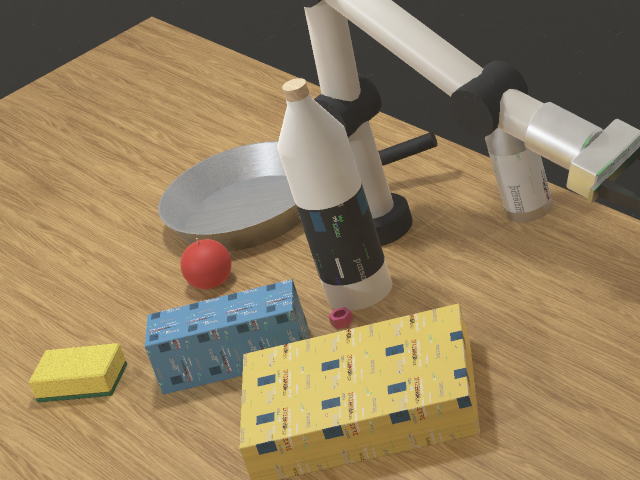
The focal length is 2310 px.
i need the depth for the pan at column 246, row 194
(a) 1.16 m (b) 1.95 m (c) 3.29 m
c

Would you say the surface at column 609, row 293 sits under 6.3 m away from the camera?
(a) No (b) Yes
b

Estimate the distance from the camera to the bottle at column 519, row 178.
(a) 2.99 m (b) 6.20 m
a

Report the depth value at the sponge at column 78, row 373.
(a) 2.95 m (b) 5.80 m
a

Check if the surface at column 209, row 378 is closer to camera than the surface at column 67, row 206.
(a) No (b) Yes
b

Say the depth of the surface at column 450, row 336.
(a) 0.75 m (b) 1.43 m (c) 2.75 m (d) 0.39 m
c

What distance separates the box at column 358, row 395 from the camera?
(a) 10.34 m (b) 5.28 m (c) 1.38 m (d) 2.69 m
d

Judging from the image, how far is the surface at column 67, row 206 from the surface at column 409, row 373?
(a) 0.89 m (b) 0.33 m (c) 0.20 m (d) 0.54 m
a

